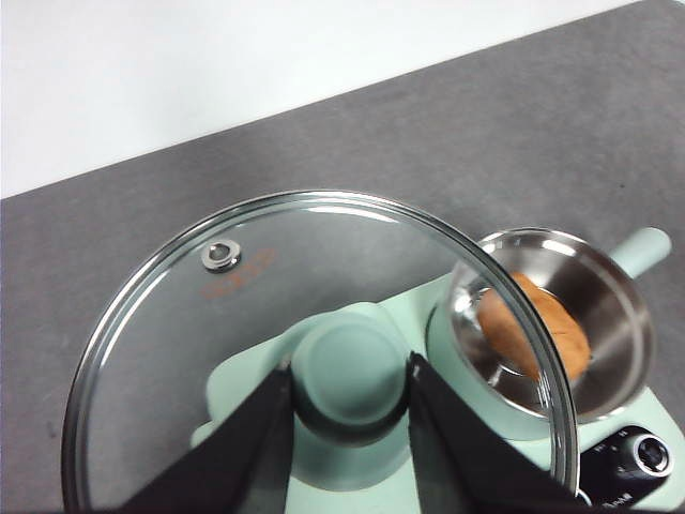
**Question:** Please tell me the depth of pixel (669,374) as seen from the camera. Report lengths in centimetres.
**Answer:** 50.1 centimeters

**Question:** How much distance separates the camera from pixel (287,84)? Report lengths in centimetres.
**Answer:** 61.2 centimeters

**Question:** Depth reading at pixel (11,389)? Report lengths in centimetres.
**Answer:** 45.2 centimeters

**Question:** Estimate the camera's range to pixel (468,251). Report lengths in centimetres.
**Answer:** 19.1 centimeters

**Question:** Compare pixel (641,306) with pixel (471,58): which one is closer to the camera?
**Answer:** pixel (641,306)

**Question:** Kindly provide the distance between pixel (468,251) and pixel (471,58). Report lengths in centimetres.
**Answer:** 61.6 centimeters

